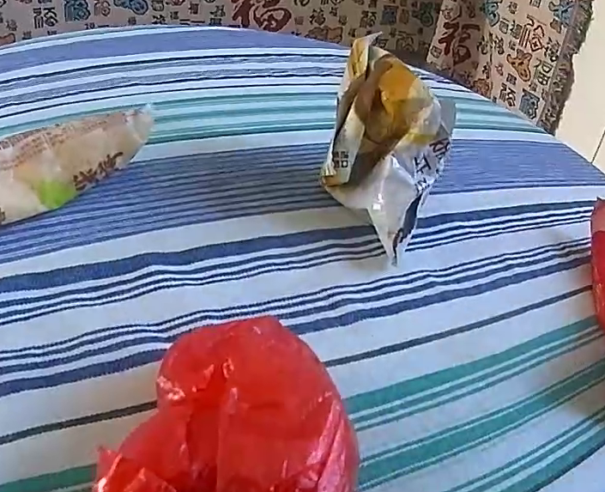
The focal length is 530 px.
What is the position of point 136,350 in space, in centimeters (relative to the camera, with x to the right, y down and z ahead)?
(-4.7, 3.0, 14.2)

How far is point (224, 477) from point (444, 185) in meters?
0.21

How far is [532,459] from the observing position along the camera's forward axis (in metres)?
0.14

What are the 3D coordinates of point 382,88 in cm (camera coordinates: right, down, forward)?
(3.2, -5.9, 19.0)

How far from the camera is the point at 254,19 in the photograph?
953 millimetres

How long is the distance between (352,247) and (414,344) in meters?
0.05

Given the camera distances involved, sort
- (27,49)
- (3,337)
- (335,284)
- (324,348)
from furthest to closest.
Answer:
(27,49) > (335,284) > (324,348) > (3,337)

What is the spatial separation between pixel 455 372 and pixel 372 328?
31 millimetres

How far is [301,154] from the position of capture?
0.830ft

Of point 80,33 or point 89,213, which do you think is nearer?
point 89,213

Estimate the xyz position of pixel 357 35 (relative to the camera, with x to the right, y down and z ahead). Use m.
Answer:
(0.139, -0.447, 1.055)

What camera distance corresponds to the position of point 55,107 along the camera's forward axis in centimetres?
25.8

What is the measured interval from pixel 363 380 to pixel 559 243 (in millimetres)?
161

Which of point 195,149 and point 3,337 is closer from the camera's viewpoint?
point 3,337

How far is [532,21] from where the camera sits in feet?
2.88

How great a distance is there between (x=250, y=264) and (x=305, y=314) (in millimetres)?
28

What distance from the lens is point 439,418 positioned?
0.485 ft

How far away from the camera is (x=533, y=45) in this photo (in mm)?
899

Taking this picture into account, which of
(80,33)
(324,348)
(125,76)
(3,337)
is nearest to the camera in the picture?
(3,337)

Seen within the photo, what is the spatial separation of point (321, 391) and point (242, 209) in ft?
0.37

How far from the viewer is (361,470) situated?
0.13m

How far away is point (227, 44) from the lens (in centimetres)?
38.1

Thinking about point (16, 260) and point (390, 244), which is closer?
point (16, 260)
